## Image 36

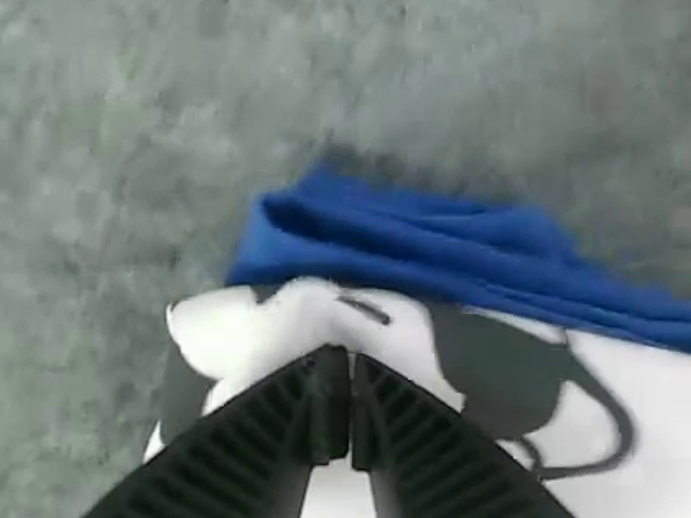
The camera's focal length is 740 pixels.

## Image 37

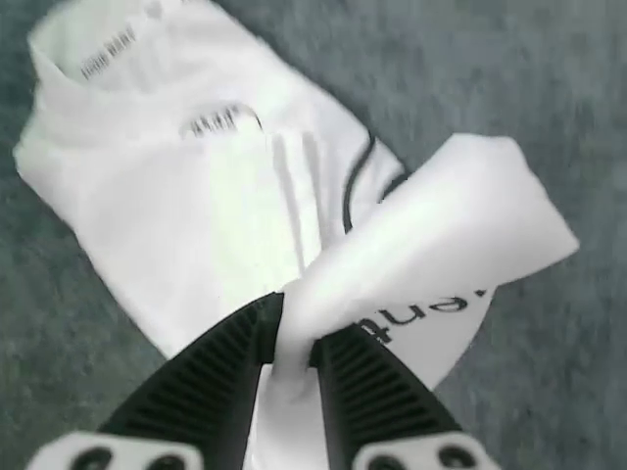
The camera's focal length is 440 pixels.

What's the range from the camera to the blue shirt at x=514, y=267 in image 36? About 133 mm.
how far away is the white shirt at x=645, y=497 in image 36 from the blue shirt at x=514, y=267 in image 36 Close to 46 mm.
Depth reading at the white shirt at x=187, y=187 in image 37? 190 mm, roughly.
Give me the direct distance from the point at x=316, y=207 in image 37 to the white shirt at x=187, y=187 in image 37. Close to 56 mm.
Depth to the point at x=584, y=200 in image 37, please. It's roughly 205 mm from the lens.
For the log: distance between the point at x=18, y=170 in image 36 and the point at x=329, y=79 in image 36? My estimate is 59 mm.
